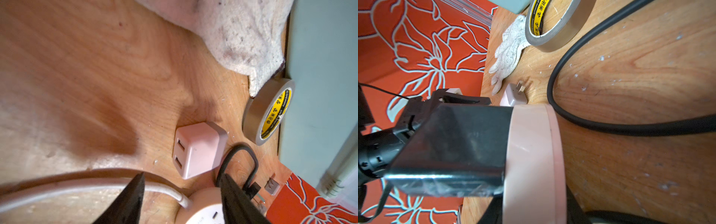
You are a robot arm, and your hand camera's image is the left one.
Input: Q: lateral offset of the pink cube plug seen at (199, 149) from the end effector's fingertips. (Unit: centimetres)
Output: 1.6 centimetres right, approximately.
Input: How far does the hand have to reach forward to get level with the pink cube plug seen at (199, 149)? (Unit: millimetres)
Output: 19 millimetres in the pointing direction.
